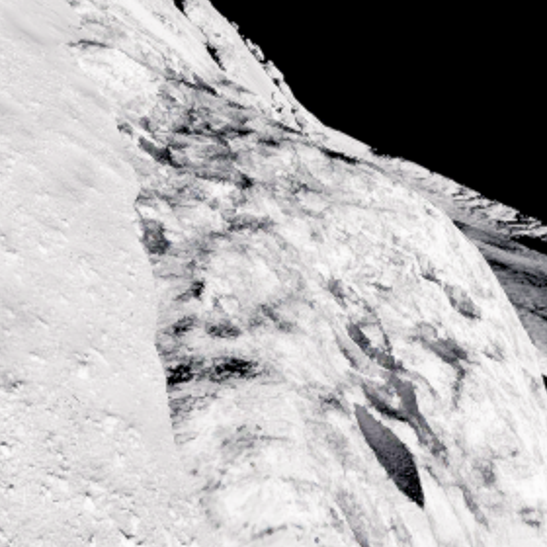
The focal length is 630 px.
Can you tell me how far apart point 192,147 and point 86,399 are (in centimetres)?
498

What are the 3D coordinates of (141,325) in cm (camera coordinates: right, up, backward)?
(-114, -41, -533)

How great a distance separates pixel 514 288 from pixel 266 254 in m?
78.4

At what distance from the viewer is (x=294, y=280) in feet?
24.5

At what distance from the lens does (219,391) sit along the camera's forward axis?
5.19 m

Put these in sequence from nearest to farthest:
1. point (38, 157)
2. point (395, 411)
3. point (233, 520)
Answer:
point (233, 520)
point (38, 157)
point (395, 411)

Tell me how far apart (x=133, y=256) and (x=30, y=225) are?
122 centimetres

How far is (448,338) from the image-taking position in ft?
29.2

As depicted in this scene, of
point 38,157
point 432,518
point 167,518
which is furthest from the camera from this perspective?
point 432,518

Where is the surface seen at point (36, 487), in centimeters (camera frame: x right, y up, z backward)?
(-133, -115, -353)

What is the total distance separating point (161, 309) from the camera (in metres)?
5.72

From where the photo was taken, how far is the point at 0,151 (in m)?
5.28

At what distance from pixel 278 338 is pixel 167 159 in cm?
308

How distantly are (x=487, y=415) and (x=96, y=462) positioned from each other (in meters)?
5.53

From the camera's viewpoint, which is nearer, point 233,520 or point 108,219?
point 233,520

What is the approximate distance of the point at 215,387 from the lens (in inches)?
205

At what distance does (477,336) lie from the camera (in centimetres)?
944

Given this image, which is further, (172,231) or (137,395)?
(172,231)

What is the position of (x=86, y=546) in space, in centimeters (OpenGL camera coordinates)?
(-104, -145, -358)

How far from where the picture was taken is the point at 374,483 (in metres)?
5.91

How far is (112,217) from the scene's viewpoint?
611cm

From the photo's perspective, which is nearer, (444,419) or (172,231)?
(172,231)

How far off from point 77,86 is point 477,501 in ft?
21.8
